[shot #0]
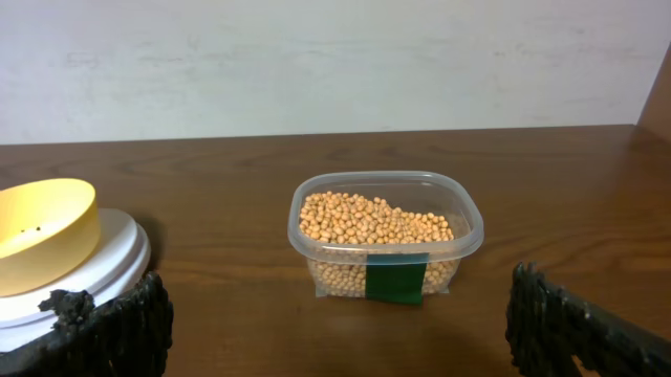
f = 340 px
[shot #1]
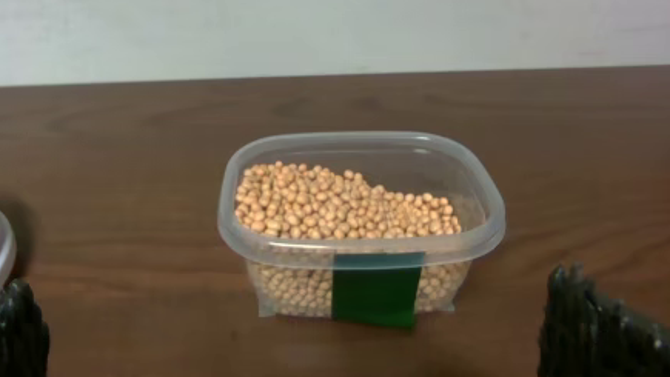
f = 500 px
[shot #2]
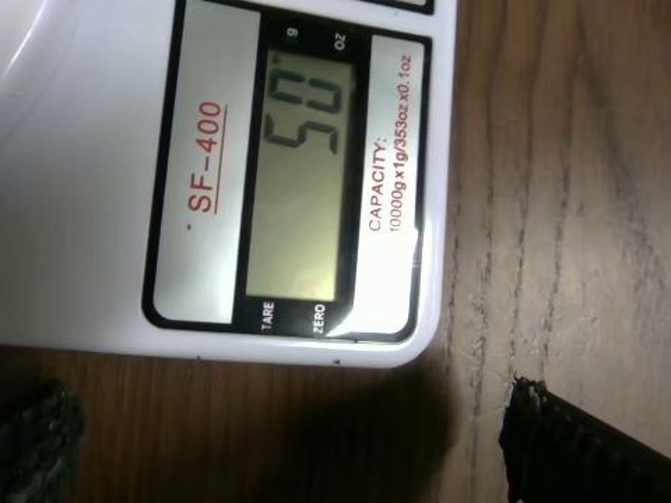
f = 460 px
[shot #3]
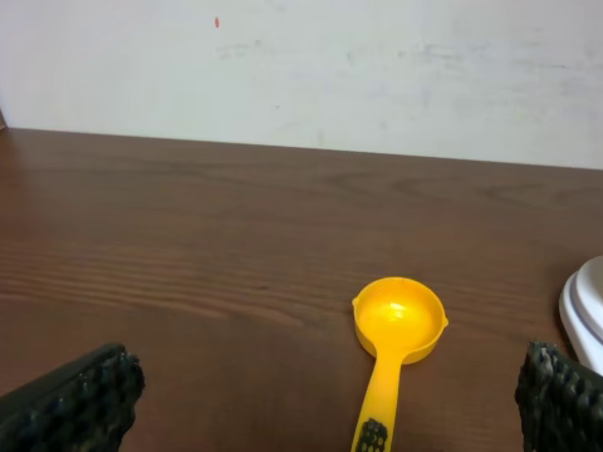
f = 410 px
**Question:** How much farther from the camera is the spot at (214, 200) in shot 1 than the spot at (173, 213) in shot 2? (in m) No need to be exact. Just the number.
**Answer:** 0.31

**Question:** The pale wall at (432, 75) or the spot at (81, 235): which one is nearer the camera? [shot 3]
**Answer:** spot at (81, 235)

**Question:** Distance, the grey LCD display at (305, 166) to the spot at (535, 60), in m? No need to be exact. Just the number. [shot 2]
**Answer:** 0.08

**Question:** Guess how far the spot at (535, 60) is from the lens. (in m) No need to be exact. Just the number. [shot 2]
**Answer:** 0.13

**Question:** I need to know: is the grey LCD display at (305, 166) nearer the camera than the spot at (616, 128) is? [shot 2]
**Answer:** yes

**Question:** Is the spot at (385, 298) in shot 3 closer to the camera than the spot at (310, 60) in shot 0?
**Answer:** yes

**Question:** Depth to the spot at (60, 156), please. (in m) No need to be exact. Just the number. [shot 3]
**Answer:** 0.58

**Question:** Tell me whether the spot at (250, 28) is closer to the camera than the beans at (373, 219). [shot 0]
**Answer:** no

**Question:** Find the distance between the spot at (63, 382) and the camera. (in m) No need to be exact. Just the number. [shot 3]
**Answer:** 0.08

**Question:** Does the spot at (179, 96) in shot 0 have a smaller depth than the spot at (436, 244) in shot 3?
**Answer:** no

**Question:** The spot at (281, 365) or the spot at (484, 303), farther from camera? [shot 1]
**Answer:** spot at (484, 303)

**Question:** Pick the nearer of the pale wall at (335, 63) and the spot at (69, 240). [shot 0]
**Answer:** spot at (69, 240)

